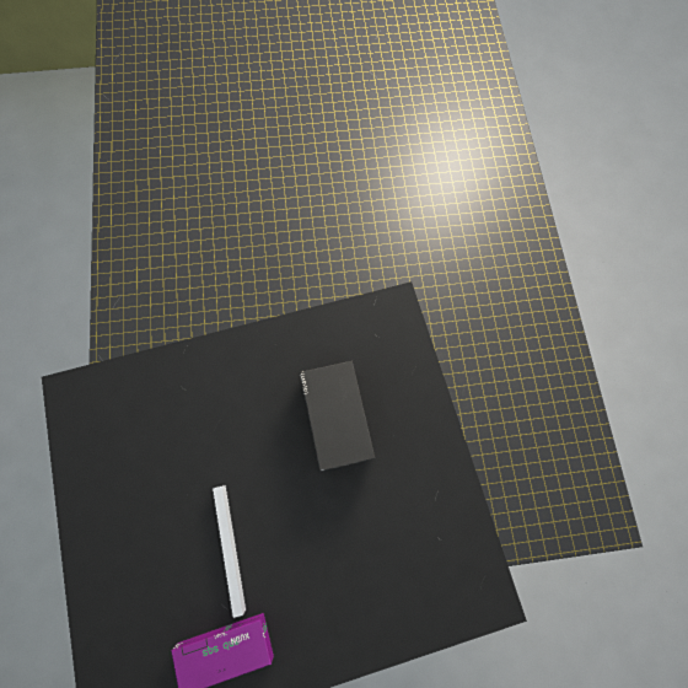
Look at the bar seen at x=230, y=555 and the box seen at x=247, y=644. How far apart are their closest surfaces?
~7 mm
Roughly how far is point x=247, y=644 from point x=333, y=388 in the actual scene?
~235 mm
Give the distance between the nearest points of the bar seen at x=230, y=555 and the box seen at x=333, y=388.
~95 mm
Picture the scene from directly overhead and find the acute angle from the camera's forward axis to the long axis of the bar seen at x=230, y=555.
~18 degrees
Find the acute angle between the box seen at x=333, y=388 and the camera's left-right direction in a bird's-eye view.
~77 degrees
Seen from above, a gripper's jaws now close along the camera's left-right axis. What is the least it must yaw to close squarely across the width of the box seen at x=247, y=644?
~68 degrees
